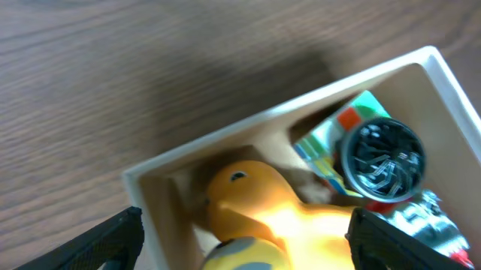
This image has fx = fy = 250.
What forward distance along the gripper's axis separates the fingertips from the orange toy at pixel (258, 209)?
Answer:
5 centimetres.
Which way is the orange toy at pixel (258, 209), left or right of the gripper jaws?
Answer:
Right.
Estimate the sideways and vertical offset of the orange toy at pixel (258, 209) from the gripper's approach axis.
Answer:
1 centimetre to the right, then 4 centimetres down.
